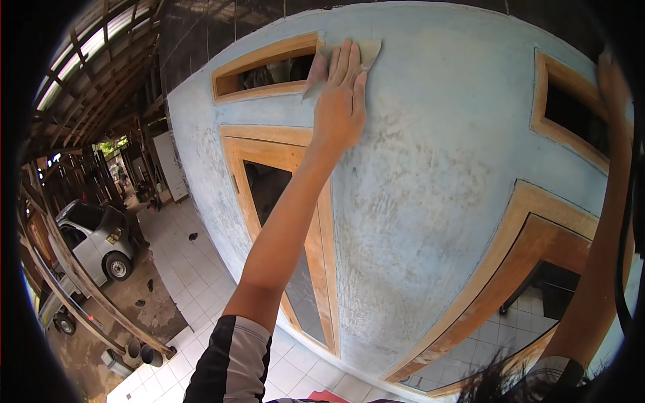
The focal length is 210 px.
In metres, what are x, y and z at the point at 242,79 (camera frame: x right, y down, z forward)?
(-0.336, -0.467, 0.603)

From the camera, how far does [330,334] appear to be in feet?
3.31

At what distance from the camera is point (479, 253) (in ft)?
0.98

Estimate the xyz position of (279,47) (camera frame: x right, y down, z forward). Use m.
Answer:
(-0.114, -0.331, 0.326)

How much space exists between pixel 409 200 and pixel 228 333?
35.5 cm

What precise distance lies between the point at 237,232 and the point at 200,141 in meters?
0.51

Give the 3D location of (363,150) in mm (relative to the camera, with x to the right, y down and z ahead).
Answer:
(51, -97, 349)

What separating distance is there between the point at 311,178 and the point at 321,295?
2.010 ft

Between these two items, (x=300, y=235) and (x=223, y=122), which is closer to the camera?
(x=300, y=235)

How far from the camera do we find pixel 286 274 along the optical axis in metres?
0.32

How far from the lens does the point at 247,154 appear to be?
0.57 m

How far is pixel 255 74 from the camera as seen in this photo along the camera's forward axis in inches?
23.13

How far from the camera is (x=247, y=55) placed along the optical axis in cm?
38.3

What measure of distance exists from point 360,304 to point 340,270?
15.0cm

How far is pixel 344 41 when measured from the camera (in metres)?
0.25

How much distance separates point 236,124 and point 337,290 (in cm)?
62.9

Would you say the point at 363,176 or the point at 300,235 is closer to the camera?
the point at 300,235

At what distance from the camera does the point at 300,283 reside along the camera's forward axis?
2.764ft

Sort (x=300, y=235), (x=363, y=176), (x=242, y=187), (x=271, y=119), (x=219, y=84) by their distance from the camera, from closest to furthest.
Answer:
(x=300, y=235) < (x=363, y=176) < (x=271, y=119) < (x=219, y=84) < (x=242, y=187)

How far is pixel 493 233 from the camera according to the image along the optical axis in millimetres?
269

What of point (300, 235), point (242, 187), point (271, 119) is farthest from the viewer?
point (242, 187)

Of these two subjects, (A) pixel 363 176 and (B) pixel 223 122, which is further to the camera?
(B) pixel 223 122

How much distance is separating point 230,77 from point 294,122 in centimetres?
38.3
